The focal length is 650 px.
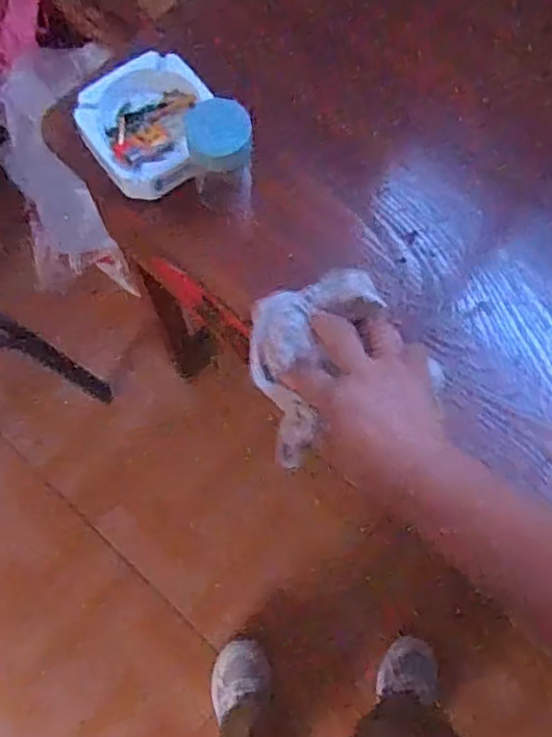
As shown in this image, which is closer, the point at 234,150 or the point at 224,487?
the point at 234,150

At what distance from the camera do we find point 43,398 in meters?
1.191

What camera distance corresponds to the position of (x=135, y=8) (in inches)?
39.88

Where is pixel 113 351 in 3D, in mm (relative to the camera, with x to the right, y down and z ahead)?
(-302, -30, 1202)

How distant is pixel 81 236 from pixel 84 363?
8.89 inches

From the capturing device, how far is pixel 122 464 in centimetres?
124.3

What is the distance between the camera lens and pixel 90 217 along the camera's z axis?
3.738 feet

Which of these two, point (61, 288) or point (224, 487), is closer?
point (61, 288)

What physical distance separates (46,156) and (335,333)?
2.726 feet

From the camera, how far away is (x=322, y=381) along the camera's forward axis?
0.460 metres

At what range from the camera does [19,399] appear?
1.177m

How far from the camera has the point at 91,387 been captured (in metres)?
1.194

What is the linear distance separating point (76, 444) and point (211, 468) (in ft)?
0.866

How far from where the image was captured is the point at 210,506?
1.305m

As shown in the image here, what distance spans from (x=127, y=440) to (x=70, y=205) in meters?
0.435

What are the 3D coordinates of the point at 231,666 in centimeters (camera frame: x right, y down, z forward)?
(-7.4, 49.7, 106.2)

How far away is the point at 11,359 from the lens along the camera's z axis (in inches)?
45.58

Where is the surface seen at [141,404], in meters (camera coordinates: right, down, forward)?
(-0.254, 0.069, 1.217)

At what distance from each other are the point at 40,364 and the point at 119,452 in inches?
8.93

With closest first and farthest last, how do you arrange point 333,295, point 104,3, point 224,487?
point 333,295 < point 104,3 < point 224,487

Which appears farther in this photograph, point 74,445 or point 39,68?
point 74,445

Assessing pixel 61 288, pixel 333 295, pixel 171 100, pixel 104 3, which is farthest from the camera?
pixel 61 288

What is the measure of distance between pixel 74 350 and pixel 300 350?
0.793 meters
